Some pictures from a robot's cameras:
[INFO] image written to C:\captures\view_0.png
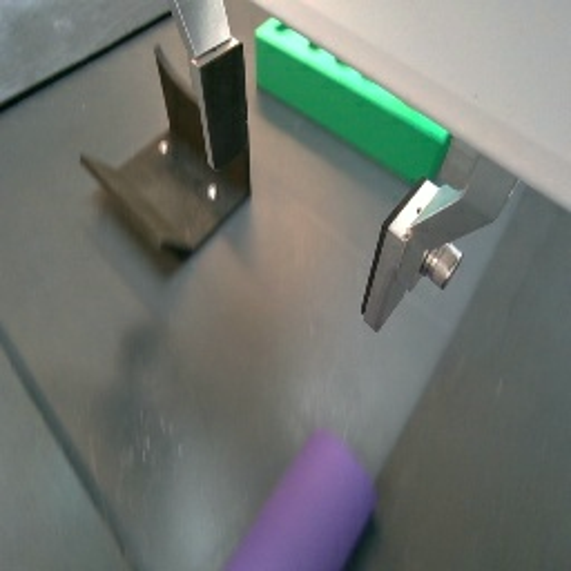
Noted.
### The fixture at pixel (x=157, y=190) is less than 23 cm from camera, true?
Nope

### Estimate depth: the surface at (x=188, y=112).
34.5 cm

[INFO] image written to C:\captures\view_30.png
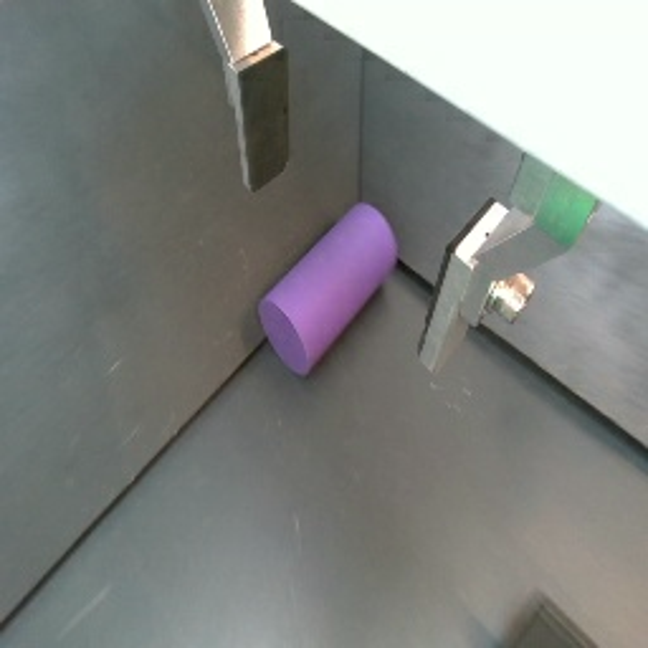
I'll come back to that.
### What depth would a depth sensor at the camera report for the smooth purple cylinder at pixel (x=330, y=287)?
27.3 cm

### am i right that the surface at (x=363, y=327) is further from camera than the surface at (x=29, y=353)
Yep

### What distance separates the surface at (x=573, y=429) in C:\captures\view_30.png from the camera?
27.2 cm

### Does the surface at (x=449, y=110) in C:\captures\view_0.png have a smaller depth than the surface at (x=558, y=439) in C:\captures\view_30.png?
Yep

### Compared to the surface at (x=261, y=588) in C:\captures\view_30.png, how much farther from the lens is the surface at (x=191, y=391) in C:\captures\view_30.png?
4.0 cm

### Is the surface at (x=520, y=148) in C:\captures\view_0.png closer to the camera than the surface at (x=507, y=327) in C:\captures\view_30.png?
Yep

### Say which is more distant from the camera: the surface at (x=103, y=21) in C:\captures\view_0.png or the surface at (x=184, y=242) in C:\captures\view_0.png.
The surface at (x=103, y=21) in C:\captures\view_0.png

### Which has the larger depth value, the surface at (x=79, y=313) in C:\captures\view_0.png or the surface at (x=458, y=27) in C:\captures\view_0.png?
The surface at (x=79, y=313) in C:\captures\view_0.png

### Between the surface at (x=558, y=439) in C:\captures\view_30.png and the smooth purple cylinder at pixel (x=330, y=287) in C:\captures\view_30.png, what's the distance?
17.4 cm

